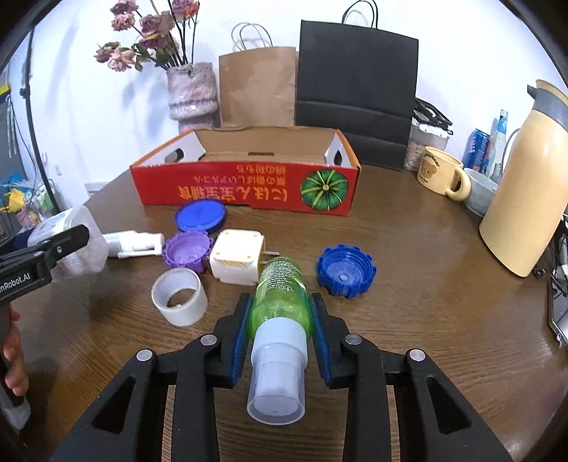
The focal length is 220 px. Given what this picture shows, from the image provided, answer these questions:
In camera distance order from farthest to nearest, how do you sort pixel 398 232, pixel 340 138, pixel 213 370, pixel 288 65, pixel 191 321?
1. pixel 288 65
2. pixel 340 138
3. pixel 398 232
4. pixel 191 321
5. pixel 213 370

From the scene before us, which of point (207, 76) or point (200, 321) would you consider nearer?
point (200, 321)

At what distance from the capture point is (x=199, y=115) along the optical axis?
44.6cm

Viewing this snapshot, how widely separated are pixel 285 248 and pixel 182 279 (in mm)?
111

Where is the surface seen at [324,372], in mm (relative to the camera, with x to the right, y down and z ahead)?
(15, 46, 65)

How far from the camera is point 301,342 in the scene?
0.08 meters

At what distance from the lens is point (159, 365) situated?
2.41 inches

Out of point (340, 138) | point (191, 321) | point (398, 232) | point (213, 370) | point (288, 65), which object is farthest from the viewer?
point (288, 65)

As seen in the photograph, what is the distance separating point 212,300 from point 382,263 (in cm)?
17.6

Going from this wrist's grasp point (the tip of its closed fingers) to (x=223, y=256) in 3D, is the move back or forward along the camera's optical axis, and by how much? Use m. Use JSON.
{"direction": "forward", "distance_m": 0.048}

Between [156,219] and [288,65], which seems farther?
[288,65]

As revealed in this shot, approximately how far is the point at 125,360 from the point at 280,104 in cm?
53.1

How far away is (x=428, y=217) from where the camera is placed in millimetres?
288

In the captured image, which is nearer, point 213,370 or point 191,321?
point 213,370

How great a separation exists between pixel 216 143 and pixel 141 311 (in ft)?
1.32

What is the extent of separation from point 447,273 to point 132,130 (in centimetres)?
96.6

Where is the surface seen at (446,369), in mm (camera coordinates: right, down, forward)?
(140, 109, 119)

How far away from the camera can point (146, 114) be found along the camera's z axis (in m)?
0.55

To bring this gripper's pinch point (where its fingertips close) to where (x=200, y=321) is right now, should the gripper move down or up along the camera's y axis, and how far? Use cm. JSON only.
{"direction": "down", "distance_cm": 3.1}

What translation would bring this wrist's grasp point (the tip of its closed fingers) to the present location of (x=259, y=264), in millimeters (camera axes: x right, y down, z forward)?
(-19, -16, 53)

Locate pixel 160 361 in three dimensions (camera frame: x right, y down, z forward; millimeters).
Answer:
(-45, 45, 63)

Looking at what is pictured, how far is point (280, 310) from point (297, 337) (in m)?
0.02

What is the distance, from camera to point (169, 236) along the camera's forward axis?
0.25 metres

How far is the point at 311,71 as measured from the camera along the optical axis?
34.3cm

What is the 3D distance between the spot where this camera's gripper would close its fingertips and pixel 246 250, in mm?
69

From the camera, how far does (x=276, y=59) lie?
37.0 cm

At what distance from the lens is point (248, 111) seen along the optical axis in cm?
46.0
